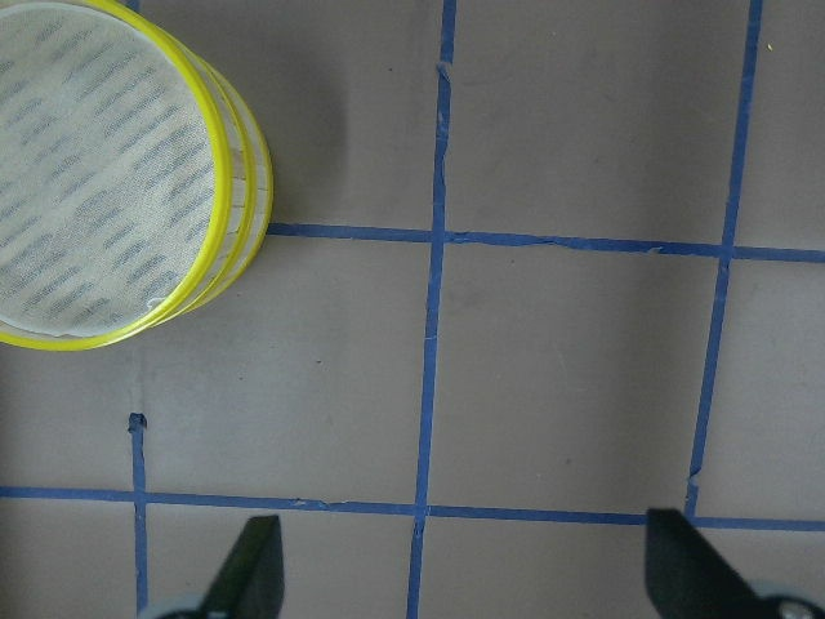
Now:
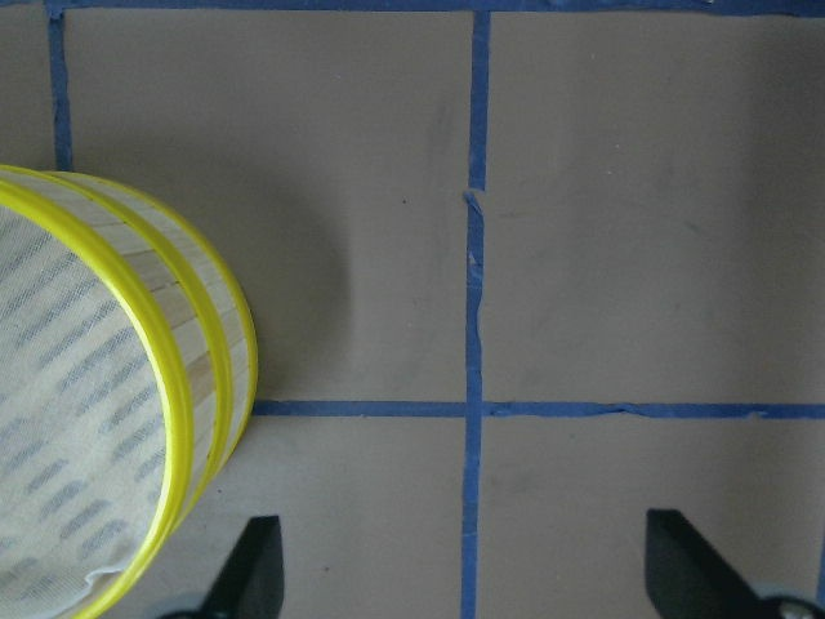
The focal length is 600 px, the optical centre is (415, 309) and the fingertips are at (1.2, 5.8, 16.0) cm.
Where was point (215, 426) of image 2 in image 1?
[245, 207]
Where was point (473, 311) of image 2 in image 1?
[440, 158]
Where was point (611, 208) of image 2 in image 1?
[548, 81]
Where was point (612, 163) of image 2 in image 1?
[549, 45]
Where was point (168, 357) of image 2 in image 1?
[221, 139]
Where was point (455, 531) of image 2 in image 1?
[420, 335]
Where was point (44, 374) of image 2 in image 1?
[124, 157]
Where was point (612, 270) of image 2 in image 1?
[547, 130]
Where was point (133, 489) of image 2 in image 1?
[182, 246]
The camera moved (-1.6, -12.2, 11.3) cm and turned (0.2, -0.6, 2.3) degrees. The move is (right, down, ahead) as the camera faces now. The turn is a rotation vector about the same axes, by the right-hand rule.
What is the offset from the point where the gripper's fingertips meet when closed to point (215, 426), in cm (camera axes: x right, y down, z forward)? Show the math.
In image 1: (245, 207)
Lens distortion: small
Without the rotation = (245, 207) rotated by (-0.2, 0.6, -2.3) degrees = (248, 216)
Disparity in y = 216 - 426 = -210 px
Pixels from centre = 216 - 309 = -93 px
Depth = (focal length × move down - pixels from centre × move ahead) / disparity = (600 × (-12.2) - (-93) × 11.3) / (-210) = (-7320 - (-1050.9)) / (-210) = -6269.1 / (-210) = 29.9 cm
Right of the camera = (x - centre x) × depth / focal length = (215 - 415) × 29.9 / 600 = -10.0 cm
Down from the camera = (y - centre y) × depth / focal length = (426 - 309) × 29.9 / 600 = 5.8 cm
From the fingertips = (right, down, depth) - fingertips = (-10.0, 5.8, 29.9) - (1.2, 5.8, 16.0) = (-11.2, 0.0, 13.9) cm
Would the fingertips close on that exact spot? no
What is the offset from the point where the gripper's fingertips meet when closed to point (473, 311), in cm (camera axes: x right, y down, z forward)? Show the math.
In image 1: (440, 158)
Lens distortion: small
Without the rotation = (440, 158) rotated by (-0.2, 0.6, -2.3) degrees = (440, 159)
Disparity in y = 159 - 311 = -152 px
Pixels from centre = 159 - 309 = -150 px
Depth = (focal length × move down - pixels from centre × move ahead) / disparity = (600 × (-12.2) - (-150) × 11.3) / (-152) = (-7320 - (-1695)) / (-152) = -5625 / (-152) = 37.0 cm
Right of the camera = (x - centre x) × depth / focal length = (473 - 415) × 37.0 / 600 = 3.6 cm
Down from the camera = (y - centre y) × depth / focal length = (311 - 309) × 37.0 / 600 = 0.1 cm
From the fingertips = (right, down, depth) - fingertips = (3.6, 0.1, 37.0) - (1.2, 5.8, 16.0) = (2.4, -5.7, 21.0) cm
Would the fingertips close on that exact spot? no
